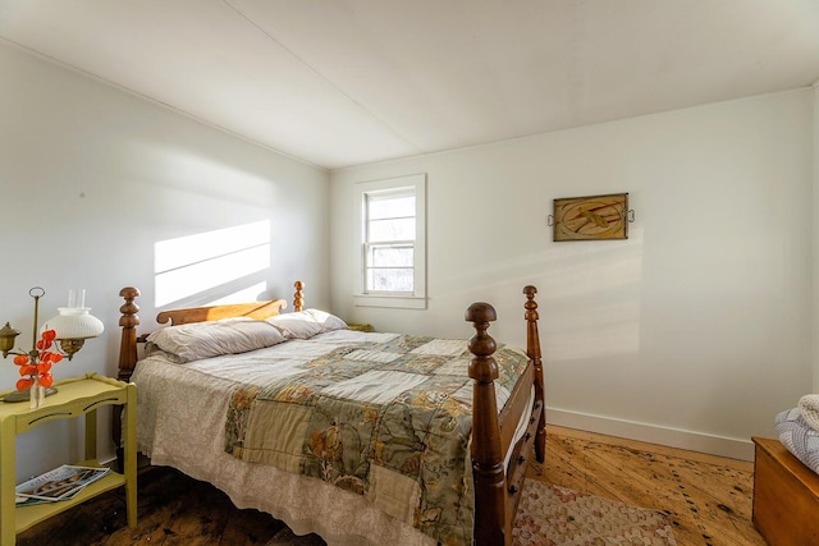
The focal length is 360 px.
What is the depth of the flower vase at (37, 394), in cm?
159.5
